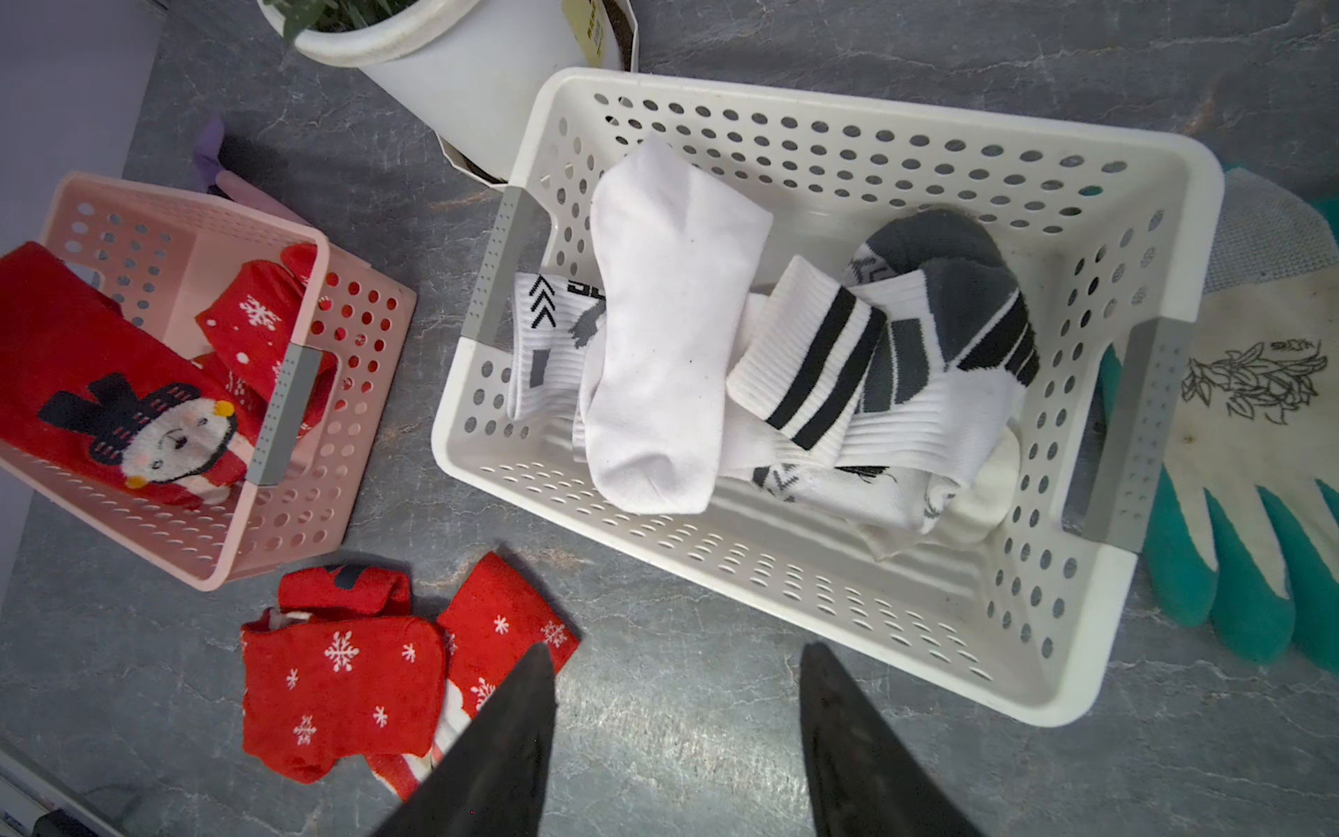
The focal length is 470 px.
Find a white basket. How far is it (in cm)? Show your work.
Location: (1095, 204)
Edge pixels: (488, 251), (1162, 446)
Apparent size = sqrt((1162 - 488)^2 + (446 - 251)^2) = 702 px
Real size: about 29.3 cm
Depth = focal length * real size / apparent size = 470 * 29.3 / 702 = 19.6 cm
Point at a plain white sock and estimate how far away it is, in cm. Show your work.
Location: (676, 231)
Edge pixels: (618, 506), (691, 166)
Apparent size = sqrt((691 - 618)^2 + (506 - 166)^2) = 348 px
Real size: about 16.1 cm
Depth = focal length * real size / apparent size = 470 * 16.1 / 348 = 21.7 cm
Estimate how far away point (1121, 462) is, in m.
0.166
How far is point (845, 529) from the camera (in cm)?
25.9
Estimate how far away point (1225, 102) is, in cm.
24.0
